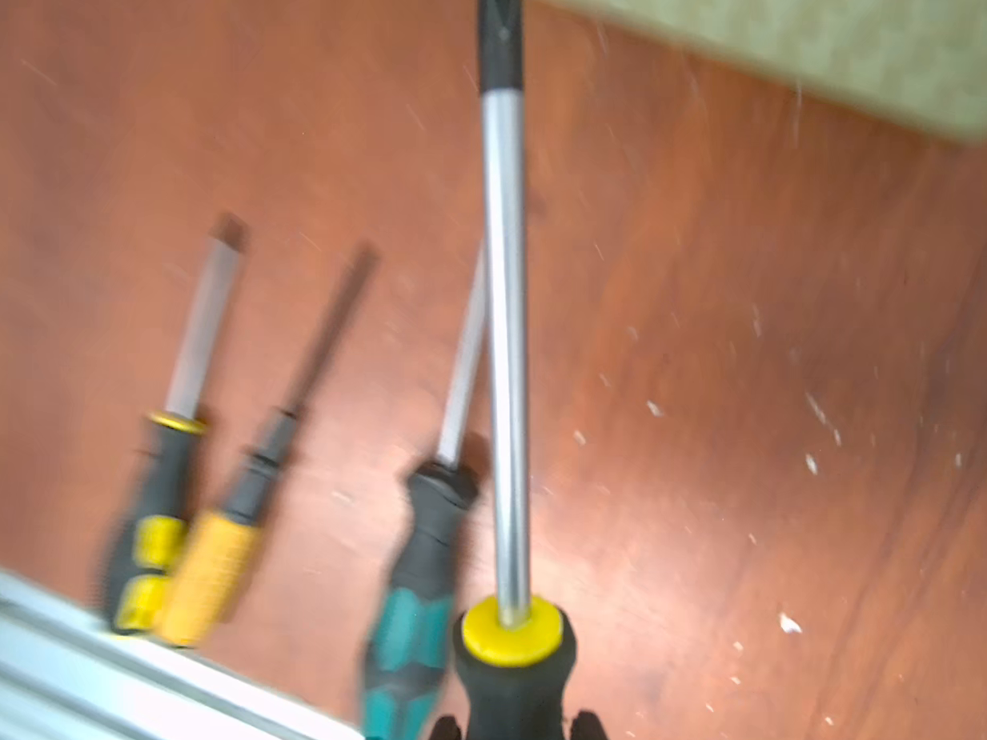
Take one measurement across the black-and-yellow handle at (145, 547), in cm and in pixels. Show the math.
Actual size ≈ 8.3 cm
Endpoints: (121, 632), (184, 419)
Size in the image = √((184 - 121)² + (632 - 419)²) = 222 px
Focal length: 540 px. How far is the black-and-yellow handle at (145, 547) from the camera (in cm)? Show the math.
Depth = focal length · actual size / size in the image = 540 · 8.3 / 222 = 20.2 cm
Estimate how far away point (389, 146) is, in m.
0.20
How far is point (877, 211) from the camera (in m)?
0.18
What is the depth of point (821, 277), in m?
0.18
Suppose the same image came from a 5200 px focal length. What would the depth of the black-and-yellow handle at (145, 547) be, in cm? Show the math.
Depth = focal length · actual size / size in the image = 5200 · 8.3 / 222 = 194.4 cm
